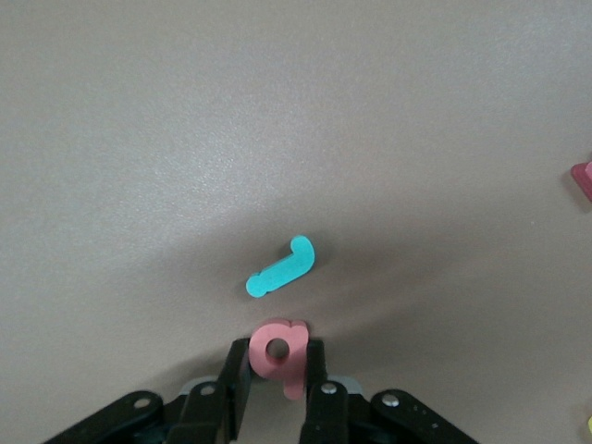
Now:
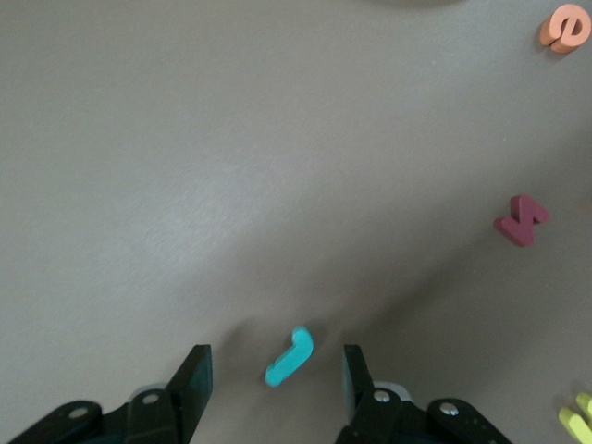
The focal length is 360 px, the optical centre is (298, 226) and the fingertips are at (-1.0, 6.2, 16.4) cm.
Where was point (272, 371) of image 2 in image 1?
[256, 280]
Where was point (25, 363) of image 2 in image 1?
out of view
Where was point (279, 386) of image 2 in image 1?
[263, 297]
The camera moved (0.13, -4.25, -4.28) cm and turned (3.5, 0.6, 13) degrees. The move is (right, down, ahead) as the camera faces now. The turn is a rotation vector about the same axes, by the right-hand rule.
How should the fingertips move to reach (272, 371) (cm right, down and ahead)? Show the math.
Match in image 1: (256, 280)
Lens distortion: small
With the camera's turn undone = (256, 280) rotated by (-3.5, -0.6, -13) degrees = (268, 311)
Disparity in y = 311 - 371 = -60 px
Pixels from centre = 311 - 226 = 85 px
Depth = (focal length × move down - pixels from centre × move ahead) / disparity = (360 × (-4.25) - 85 × (-4.28)) / (-60) = (-1530 - (-363.8)) / (-60) = -1166.2 / (-60) = 19.4 cm
Right of the camera = (x - centre x) × depth / focal length = (272 - 298) × 19.4 / 360 = -1.4 cm
Down from the camera = (y - centre y) × depth / focal length = (371 - 226) × 19.4 / 360 = 7.8 cm
From the fingertips = (right, down, depth) - fingertips = (-1.4, 7.8, 19.4) - (-1.0, 6.2, 16.4) = (-0.4, 1.6, 3.0) cm
Between the fingers? no
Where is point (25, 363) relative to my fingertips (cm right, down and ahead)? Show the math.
Match in image 1: out of view, so can't triangulate
Estimated depth ≈ 18.6 cm
Right of the camera ≈ -14.3 cm
Down from the camera ≈ 7.2 cm
From the fingertips = (right, down, depth) - fingertips = (-14.3, 7.2, 18.6) - (-1.0, 6.2, 16.4) = (-13.3, 1.0, 2.2) cm
Between the fingers? no
